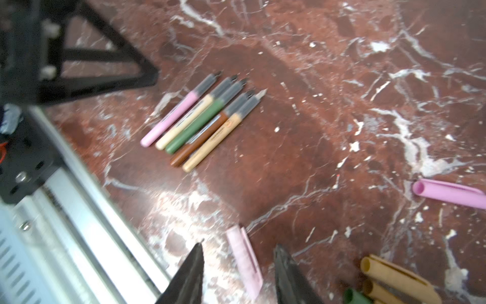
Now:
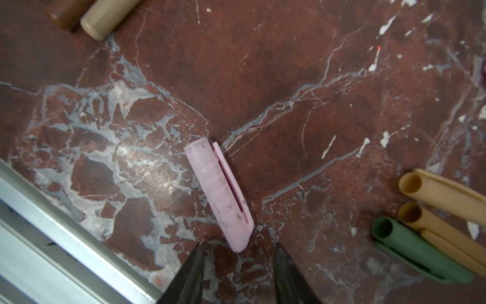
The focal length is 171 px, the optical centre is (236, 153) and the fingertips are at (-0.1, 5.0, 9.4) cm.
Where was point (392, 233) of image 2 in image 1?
[352, 300]
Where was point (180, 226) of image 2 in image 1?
[219, 278]
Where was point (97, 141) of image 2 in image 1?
[181, 222]
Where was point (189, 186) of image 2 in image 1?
[226, 252]
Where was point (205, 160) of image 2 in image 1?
[236, 239]
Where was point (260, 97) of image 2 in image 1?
[268, 202]
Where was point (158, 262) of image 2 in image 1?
[205, 300]
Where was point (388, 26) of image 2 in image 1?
[342, 163]
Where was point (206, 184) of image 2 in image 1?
[236, 253]
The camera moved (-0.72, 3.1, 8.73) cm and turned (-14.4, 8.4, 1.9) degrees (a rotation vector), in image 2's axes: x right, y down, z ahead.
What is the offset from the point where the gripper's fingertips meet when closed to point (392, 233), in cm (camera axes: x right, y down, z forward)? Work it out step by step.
In image 1: (352, 300)
Lens distortion: small
Corrected for the turn = (352, 300) rotated by (14.4, -8.4, -1.9) degrees = (308, 227)
Shift in x = 308 - 392 = -84 px
Pixels from centre = 308 - 236 = 72 px
Depth = (focal length · move right - pixels from centre · move ahead) / shift = (171 · (-0.72) - 72 · 8.73) / (-84) = (-123.12 - 628.56) / (-84) = -751.68 / (-84) = 8.9 cm
Right of the camera ≈ 8.2 cm
Down from the camera ≈ 3.9 cm
From the fingertips = (right, down, depth) - fingertips = (8.2, 3.9, 8.9) - (-0.1, 5.0, 9.4) = (8.3, -1.1, -0.5) cm
If I closed now, would that point be between the fingertips? no
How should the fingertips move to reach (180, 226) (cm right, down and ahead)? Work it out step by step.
In image 1: (219, 278)
Lens distortion: small
Corrected for the turn = (219, 278) rotated by (14.4, -8.4, -1.9) degrees = (200, 224)
Shift in x = 200 - 180 = 20 px
Pixels from centre = 200 - 236 = -36 px
Depth = (focal length · move right - pixels from centre · move ahead) / shift = (171 · (-0.72) - (-36) · 8.73) / 20 = (-123.12 - (-314.28)) / 20 = 191.16 / 20 = 9.6 cm
Right of the camera ≈ -3.1 cm
Down from the camera ≈ 3.8 cm
From the fingertips = (right, down, depth) - fingertips = (-3.1, 3.8, 9.6) - (-0.1, 5.0, 9.4) = (-3.0, -1.2, 0.2) cm
If I closed now, would that point be between the fingertips? maybe
